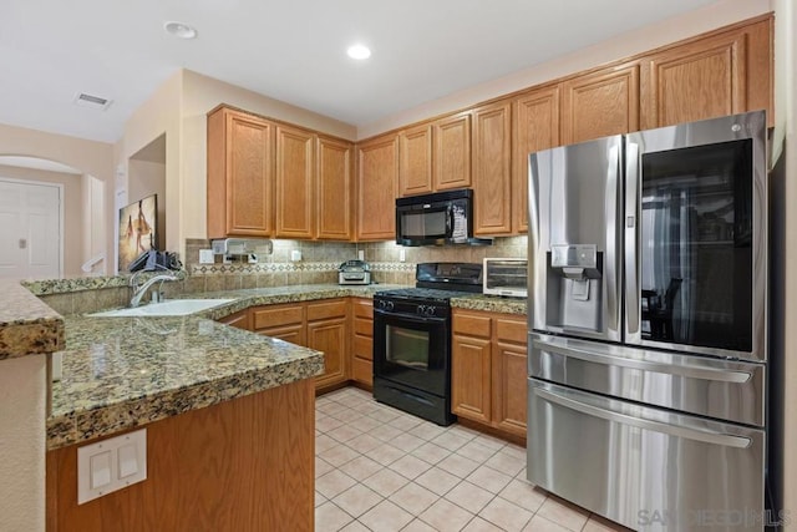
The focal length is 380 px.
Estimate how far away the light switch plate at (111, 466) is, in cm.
70.6
